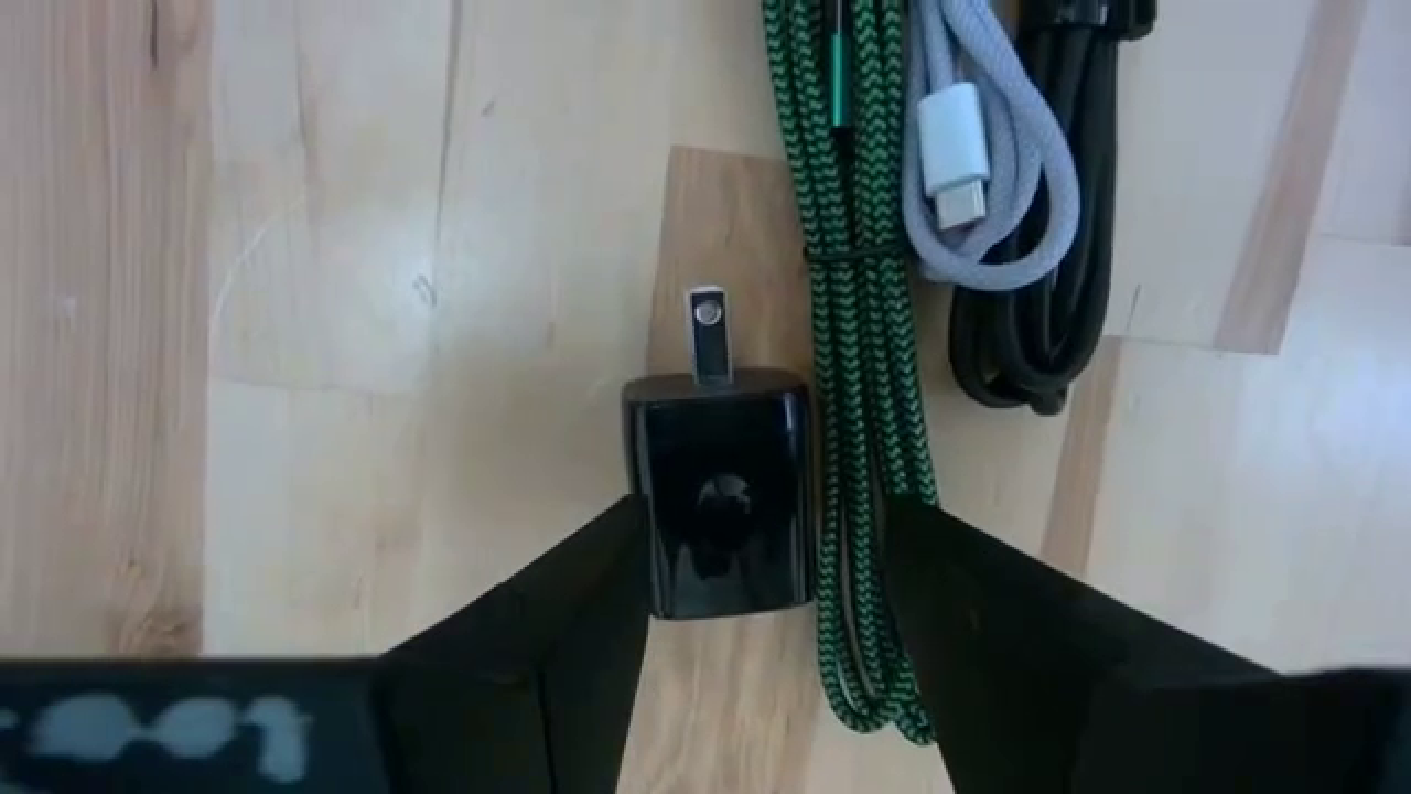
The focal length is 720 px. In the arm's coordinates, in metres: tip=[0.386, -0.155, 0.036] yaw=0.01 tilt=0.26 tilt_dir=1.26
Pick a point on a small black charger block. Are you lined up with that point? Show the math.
Small black charger block: at (717, 506)
Going straight down, the gripper lands at: (767, 515)
Offset right in the picture ≈ -0.008 m
Offset up in the picture ≈ 0.002 m
Picture right, in the arm's axes = (cos(yaw), sin(yaw)) = (cos(0.01), sin(0.01)) = (1.000, 0.010)
Picture up, in the arm's axes = (-sin(yaw), cos(yaw)) = (-0.010, 1.000)
Move = offset right · picture right + offset up · picture up = -0.008 · (1.000, 0.010) + 0.002 · (-0.010, 1.000) = (-0.008, 0.002) m
Target = tip + move = (0.386, -0.155) + (-0.008, 0.002) = (0.378, -0.153) m
Distance to move = √((-0.008)² + 0.002²) = 0.008 m
Lined up (within 0.02 m)? 0.008 < 0.02, so yes
